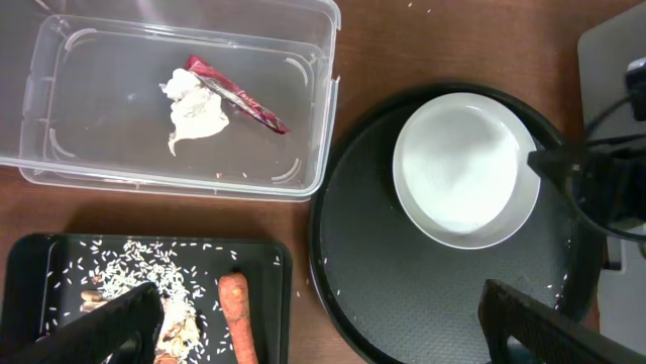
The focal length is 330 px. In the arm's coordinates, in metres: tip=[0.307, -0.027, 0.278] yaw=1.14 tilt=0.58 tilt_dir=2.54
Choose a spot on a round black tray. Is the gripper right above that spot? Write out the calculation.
Round black tray: at (400, 283)
Spot straight below the gripper: (294, 240)
Error right in the image ≈ 0.125 m
Error up in the image ≈ -0.050 m
Image right, in the arm's axes = (cos(yaw), sin(yaw)) = (cos(1.14), sin(1.14)) = (0.418, 0.909)
Image up, in the arm's axes = (-sin(yaw), cos(yaw)) = (-0.909, 0.418)
Move = error right × image right + error up × image up = 0.125 × (0.418, 0.909) + (-0.050) × (-0.909, 0.418) = (0.098, 0.093) m
New position = tip + move = (0.307, -0.027) + (0.098, 0.093) = (0.405, 0.066) m
Length of the move = √(0.098² + 0.093²) = 0.135 m
Lined up (within 0.02 m)? 0.135 ≥ 0.02, so no
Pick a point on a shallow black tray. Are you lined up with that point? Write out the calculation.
Shallow black tray: at (43, 253)
Spot straight below the gripper: (294, 240)
Error right in the image ≈ -0.260 m
Error up in the image ≈ -0.015 m
Image right, in the arm's axes = (cos(yaw), sin(yaw)) = (cos(1.14), sin(1.14)) = (0.418, 0.909)
Image up, in the arm's axes = (-sin(yaw), cos(yaw)) = (-0.909, 0.418)
Move = error right × image right + error up × image up = -0.260 × (0.418, 0.909) + (-0.015) × (-0.909, 0.418) = (-0.095, -0.243) m
New position = tip + move = (0.307, -0.027) + (-0.095, -0.243) = (0.212, -0.270) m
Length of the move = √((-0.095)² + (-0.243)²) = 0.261 m
Lined up (within 0.02 m)? 0.261 ≥ 0.02, so no
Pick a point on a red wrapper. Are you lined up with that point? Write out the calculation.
Red wrapper: at (223, 86)
Spot straight below the gripper: (294, 240)
Error right in the image ≈ -0.081 m
Error up in the image ≈ 0.165 m
Image right, in the arm's axes = (cos(yaw), sin(yaw)) = (cos(1.14), sin(1.14)) = (0.418, 0.909)
Image up, in the arm's axes = (-sin(yaw), cos(yaw)) = (-0.909, 0.418)
Move = error right × image right + error up × image up = -0.081 × (0.418, 0.909) + 0.165 × (-0.909, 0.418) = (-0.184, -0.005) m
New position = tip + move = (0.307, -0.027) + (-0.184, -0.005) = (0.123, -0.032) m
Length of the move = √((-0.184)² + (-0.005)²) = 0.184 m
Lined up (within 0.02 m)? 0.184 ≥ 0.02, so no
